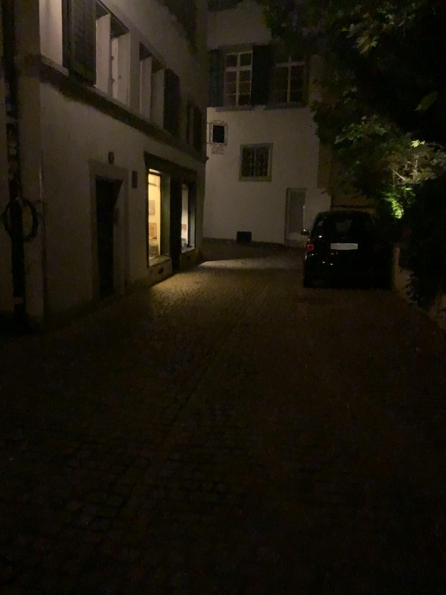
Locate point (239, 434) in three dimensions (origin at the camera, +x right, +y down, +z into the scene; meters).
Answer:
(0.12, 0.98, 3.39)

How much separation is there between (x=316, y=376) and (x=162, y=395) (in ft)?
4.74

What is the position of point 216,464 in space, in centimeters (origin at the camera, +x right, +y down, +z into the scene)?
(-4, 105, 299)

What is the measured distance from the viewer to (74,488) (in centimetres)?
269

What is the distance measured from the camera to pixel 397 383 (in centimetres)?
437

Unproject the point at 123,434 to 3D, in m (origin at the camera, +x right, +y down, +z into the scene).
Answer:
(-0.67, 0.97, 3.34)

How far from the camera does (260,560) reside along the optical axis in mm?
2182

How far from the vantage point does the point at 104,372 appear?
4527 mm

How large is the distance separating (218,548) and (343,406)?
6.24ft

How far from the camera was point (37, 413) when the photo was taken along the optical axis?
141 inches

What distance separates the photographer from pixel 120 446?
3.18m

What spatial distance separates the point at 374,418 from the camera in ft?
12.0

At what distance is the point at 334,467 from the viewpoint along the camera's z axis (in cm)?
296

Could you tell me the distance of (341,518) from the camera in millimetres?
2467
